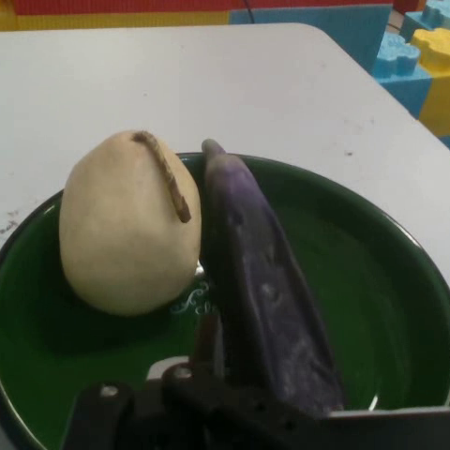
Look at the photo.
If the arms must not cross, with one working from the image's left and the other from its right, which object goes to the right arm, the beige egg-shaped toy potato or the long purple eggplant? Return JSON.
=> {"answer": "the long purple eggplant"}
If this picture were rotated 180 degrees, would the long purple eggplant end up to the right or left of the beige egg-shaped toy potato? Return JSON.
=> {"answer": "left"}
